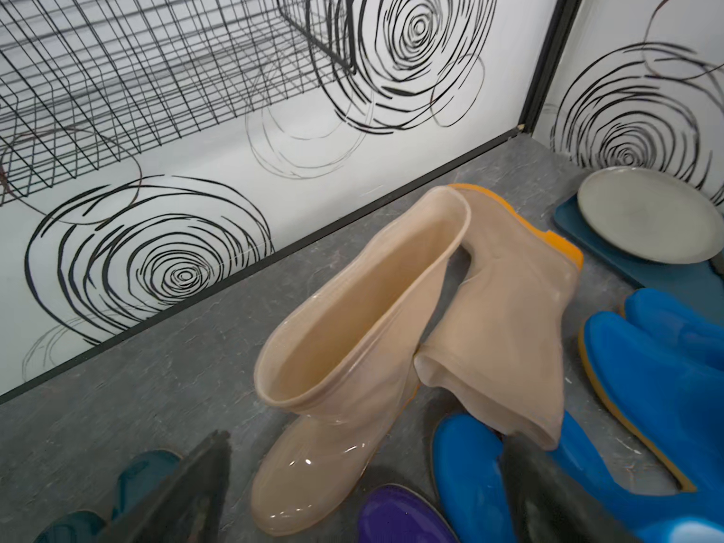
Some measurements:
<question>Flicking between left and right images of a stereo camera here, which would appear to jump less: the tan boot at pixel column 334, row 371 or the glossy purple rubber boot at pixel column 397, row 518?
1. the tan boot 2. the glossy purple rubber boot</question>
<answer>2</answer>
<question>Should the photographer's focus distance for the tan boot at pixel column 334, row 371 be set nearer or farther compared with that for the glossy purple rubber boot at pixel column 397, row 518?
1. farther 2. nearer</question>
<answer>2</answer>
